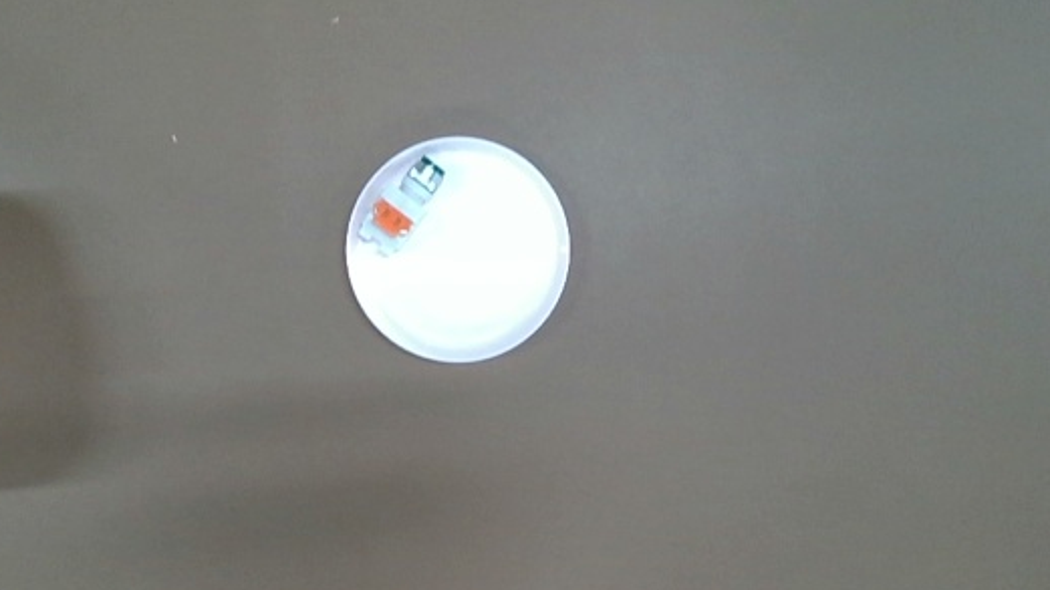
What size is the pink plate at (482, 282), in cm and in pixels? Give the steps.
Actual size ~ 18.6 cm
Edge pixels: (458, 137), (458, 363)
Size in the image = 363 - 137 = 226 px
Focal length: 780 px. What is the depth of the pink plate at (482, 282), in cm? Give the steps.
Depth = focal length * actual size / size in the image = 780 * 18.6 / 226 = 64.2 cm
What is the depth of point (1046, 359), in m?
0.660
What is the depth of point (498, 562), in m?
0.689
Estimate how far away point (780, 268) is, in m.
0.658
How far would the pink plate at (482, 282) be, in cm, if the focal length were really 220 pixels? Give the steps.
Depth = focal length * actual size / size in the image = 220 * 18.6 / 226 = 18.1 cm
